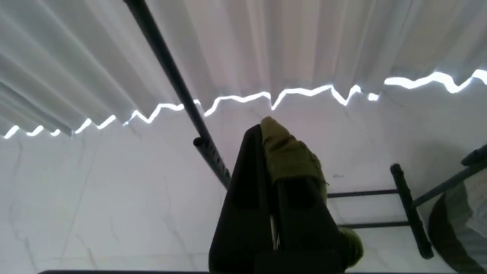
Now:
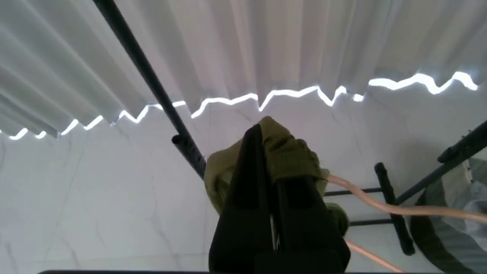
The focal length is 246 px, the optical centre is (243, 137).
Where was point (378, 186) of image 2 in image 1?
[394, 187]
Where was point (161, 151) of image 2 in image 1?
[174, 150]
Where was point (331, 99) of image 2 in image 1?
[345, 98]
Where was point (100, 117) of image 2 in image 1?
[113, 117]
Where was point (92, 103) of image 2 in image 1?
[105, 102]
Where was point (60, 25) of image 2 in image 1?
[76, 25]
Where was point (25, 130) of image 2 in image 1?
[41, 127]
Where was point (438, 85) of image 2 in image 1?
[457, 84]
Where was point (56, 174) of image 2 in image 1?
[71, 172]
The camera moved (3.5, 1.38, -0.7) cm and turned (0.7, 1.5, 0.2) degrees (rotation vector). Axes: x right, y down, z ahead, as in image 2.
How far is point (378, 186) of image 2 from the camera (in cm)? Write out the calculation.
Same point in image 1: (394, 187)
Lens distortion: small
Without the rotation = (394, 187) rotated by (-0.7, -1.5, -0.2) degrees = (386, 189)
Disparity in x = 386 - 378 = 8 px, too small to triangulate
Depth ≈ 116.6 cm
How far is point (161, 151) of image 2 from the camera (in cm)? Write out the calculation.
Same point in image 1: (174, 150)
Lens distortion: small
Without the rotation = (174, 150) rotated by (-0.7, -1.5, -0.2) degrees = (167, 153)
Disparity in x = 167 - 161 = 6 px, too small to triangulate
Depth ≈ 142.9 cm
